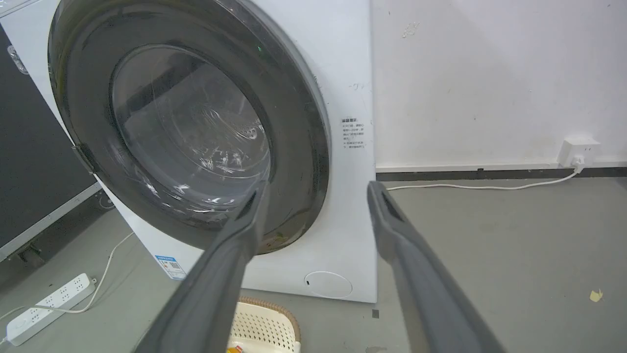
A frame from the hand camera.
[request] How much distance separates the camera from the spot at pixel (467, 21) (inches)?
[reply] approximately 25.7 in
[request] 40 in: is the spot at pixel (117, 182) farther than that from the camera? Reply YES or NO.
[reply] NO
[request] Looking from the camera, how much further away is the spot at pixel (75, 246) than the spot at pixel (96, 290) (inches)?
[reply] approximately 8.5 in
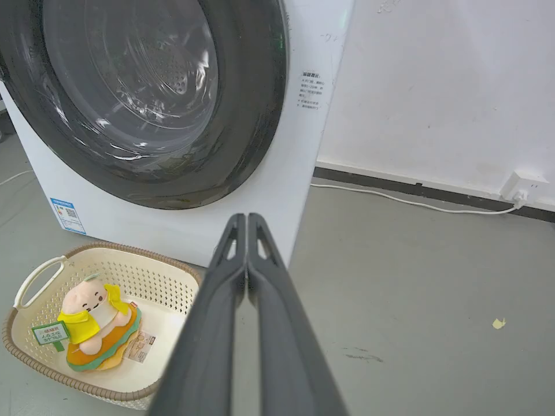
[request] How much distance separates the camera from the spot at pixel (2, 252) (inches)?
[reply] approximately 25.4 in
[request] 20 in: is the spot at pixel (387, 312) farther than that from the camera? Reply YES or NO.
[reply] YES
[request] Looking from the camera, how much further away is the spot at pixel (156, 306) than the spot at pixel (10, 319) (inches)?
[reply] approximately 7.8 in
